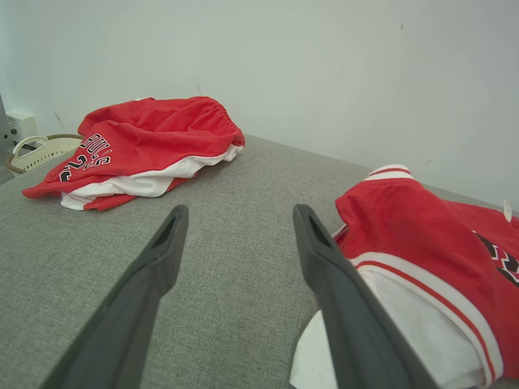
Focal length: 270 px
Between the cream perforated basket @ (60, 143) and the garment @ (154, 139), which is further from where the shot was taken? the cream perforated basket
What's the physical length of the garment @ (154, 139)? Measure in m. 0.219 meters
